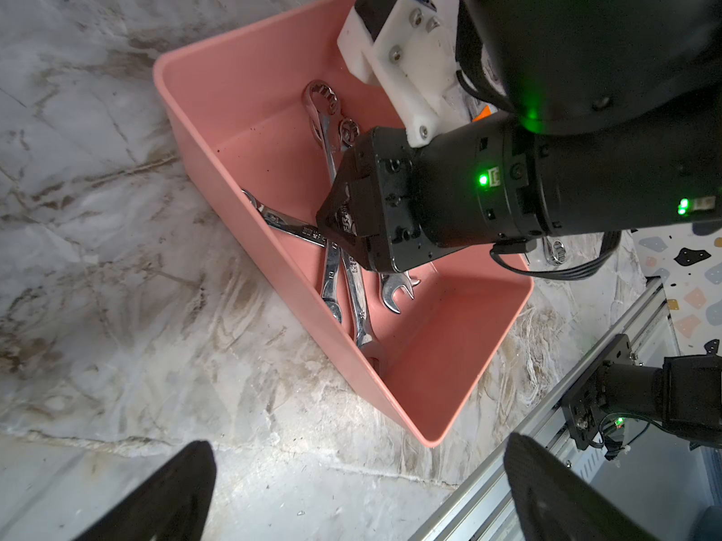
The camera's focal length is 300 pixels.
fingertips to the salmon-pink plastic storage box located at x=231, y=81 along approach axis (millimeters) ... 133
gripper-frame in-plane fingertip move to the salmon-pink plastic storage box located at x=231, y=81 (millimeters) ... left 71, up 104
